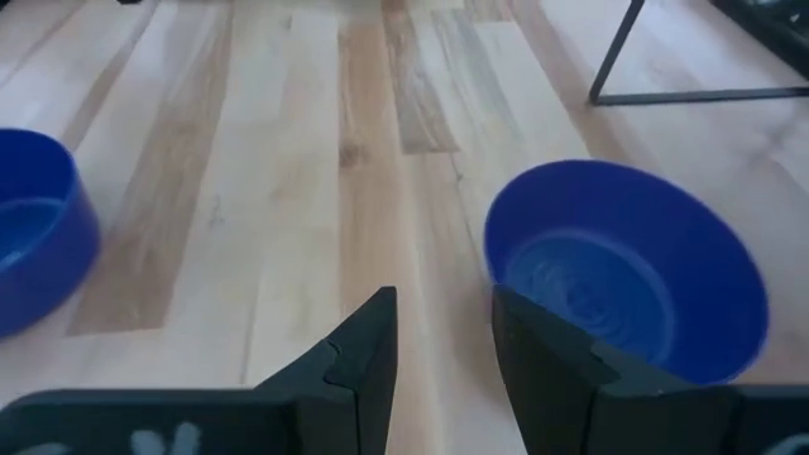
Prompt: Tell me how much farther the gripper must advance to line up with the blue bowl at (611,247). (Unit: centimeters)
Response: I'd say 11cm.

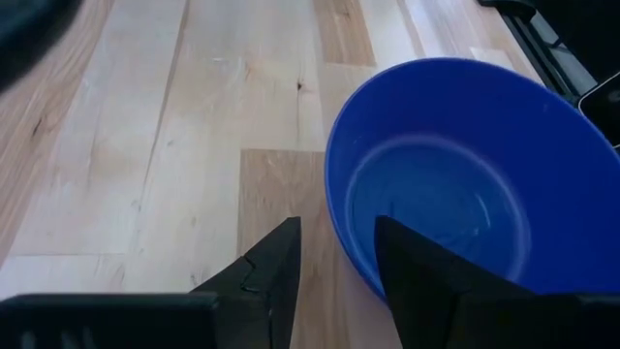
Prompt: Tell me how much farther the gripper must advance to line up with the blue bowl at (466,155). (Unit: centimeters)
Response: I'd say 7cm.

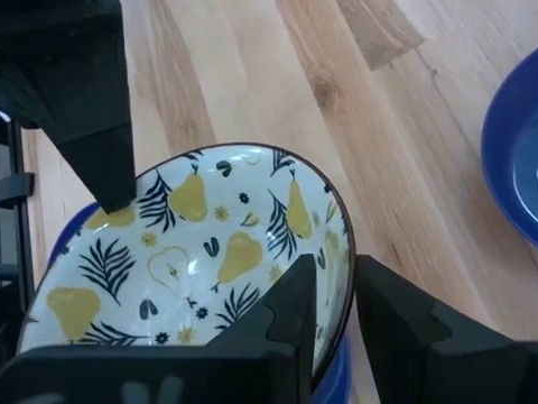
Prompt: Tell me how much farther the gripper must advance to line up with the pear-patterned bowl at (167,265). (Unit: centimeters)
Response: I'd say 5cm.

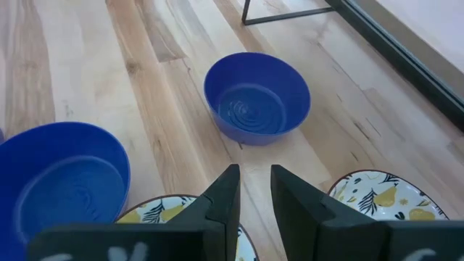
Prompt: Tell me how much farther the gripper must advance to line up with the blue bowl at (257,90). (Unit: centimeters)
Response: I'd say 21cm.

